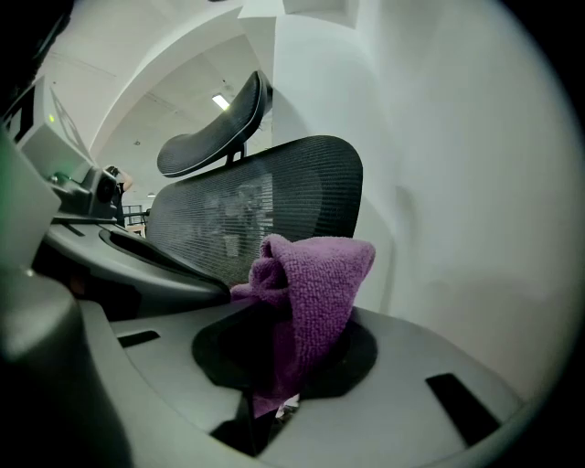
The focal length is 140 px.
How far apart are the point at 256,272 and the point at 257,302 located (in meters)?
0.020

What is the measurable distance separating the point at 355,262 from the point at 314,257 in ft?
0.084

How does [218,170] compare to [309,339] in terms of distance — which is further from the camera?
[218,170]

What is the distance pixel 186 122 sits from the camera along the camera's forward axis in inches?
93.12

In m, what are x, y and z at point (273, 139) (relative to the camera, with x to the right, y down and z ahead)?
(-0.027, -0.161, 0.215)

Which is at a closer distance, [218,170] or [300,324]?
[300,324]

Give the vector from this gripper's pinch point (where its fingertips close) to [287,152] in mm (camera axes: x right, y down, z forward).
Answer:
(5, -167, 77)

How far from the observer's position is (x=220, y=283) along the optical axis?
103 mm

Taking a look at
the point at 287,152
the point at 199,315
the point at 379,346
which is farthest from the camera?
the point at 287,152

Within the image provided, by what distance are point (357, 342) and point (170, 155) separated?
51.7cm

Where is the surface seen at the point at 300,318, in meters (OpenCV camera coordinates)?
(0.006, 0.046, 0.064)

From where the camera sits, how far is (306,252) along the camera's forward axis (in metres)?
0.079

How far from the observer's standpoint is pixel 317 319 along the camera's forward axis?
6.3 cm

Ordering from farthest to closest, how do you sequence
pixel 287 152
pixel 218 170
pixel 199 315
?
pixel 218 170 > pixel 287 152 > pixel 199 315

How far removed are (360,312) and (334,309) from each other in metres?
0.024

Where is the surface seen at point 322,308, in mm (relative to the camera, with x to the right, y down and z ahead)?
(17, 40, 65)

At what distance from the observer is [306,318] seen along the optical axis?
6.3cm

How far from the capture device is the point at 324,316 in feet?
0.208

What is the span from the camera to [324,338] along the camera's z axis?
61 mm

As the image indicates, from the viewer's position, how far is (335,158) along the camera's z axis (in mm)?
150

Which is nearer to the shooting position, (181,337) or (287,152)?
(181,337)

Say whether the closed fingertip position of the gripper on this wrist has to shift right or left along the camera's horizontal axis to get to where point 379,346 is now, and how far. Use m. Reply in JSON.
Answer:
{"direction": "right", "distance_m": 0.044}

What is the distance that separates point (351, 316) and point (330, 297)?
2.3cm

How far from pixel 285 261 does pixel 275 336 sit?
0.182 ft

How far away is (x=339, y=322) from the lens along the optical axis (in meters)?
0.064

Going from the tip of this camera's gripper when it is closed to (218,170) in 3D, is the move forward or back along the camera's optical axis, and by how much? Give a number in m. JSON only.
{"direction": "forward", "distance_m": 0.143}

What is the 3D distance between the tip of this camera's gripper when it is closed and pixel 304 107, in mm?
295
